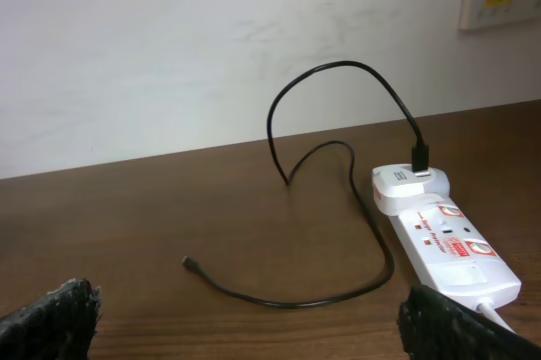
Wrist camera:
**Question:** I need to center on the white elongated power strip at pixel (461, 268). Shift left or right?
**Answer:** Easy: right.

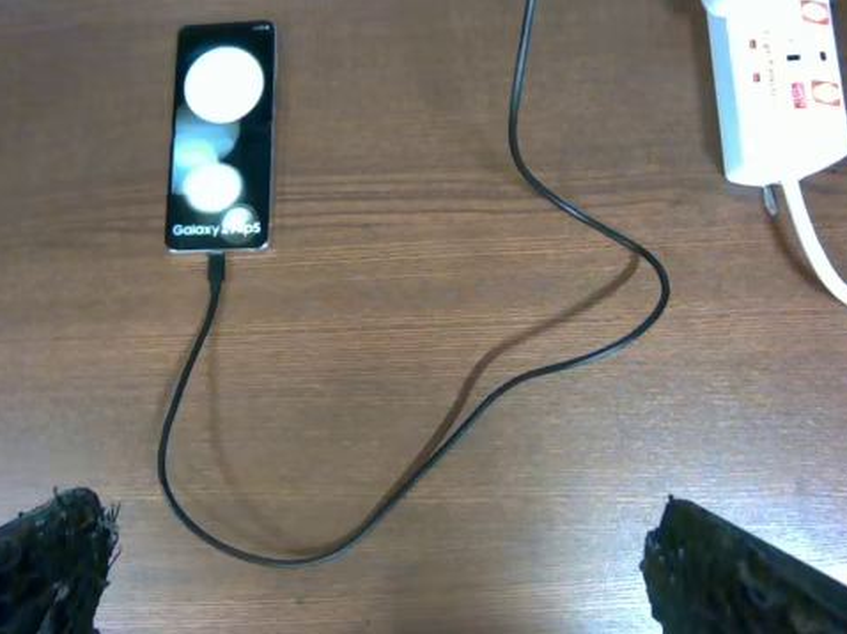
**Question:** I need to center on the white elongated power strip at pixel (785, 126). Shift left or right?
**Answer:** Easy: right.

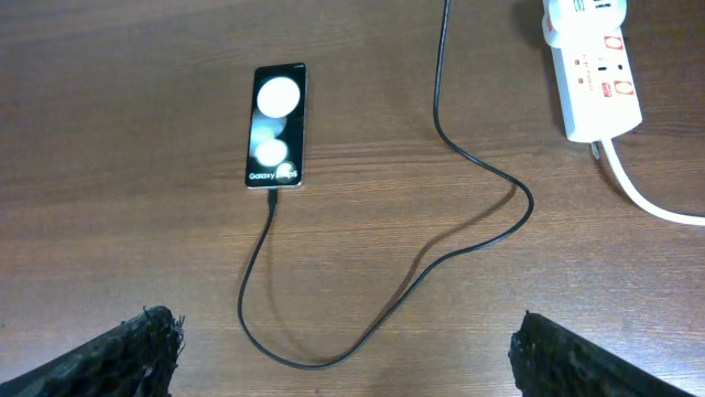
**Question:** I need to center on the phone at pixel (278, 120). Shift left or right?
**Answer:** Easy: left.

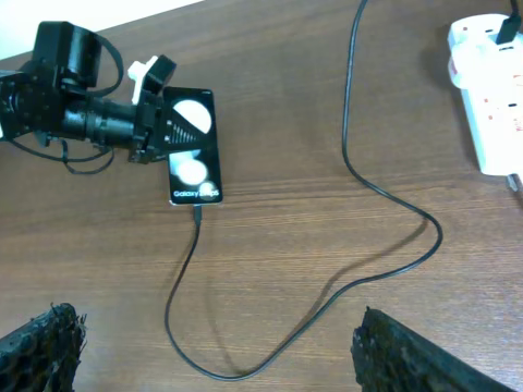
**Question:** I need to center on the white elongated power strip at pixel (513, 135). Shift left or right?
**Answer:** Easy: right.

